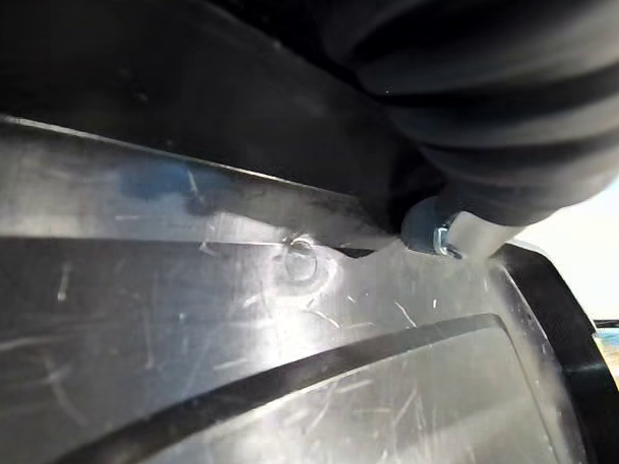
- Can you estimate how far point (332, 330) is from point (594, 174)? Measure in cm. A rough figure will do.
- roughly 7 centimeters
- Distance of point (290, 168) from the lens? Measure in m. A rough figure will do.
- roughly 0.10 meters
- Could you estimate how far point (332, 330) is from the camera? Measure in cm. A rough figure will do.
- roughly 9 centimeters
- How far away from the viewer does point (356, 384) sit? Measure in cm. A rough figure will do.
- roughly 9 centimeters
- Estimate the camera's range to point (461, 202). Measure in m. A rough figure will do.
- roughly 0.09 meters
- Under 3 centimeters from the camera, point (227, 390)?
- no
